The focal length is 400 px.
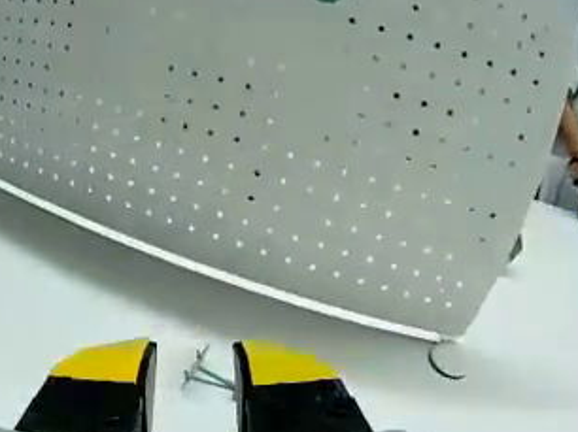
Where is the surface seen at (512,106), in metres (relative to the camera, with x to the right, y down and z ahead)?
(0.208, -0.086, 0.312)

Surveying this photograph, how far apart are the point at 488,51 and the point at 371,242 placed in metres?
0.204

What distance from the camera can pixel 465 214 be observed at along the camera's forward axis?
35.6 centimetres

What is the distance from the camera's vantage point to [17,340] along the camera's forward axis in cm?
25.6

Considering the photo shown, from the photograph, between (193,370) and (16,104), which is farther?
(16,104)

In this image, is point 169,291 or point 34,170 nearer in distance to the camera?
point 169,291

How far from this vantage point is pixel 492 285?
1.248 feet

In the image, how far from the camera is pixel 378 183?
357 millimetres

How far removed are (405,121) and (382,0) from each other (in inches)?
4.08

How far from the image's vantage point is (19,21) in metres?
0.341

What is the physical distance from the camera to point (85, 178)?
0.404 metres

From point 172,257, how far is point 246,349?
0.343m

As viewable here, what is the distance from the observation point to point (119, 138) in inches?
14.89

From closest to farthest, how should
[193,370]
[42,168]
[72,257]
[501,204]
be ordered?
[193,370] → [501,204] → [72,257] → [42,168]

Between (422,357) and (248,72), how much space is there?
33.2 cm

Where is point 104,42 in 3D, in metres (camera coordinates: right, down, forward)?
(-0.179, -0.173, 0.340)

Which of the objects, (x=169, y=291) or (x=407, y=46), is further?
(x=169, y=291)

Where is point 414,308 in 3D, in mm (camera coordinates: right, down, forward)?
(135, 99, 403)

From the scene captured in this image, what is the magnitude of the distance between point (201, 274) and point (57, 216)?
195 mm

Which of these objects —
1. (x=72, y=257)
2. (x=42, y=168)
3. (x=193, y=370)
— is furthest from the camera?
(x=42, y=168)

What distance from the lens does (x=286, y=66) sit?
328 mm

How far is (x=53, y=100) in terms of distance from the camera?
373 millimetres

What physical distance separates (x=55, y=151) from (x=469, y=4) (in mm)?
457
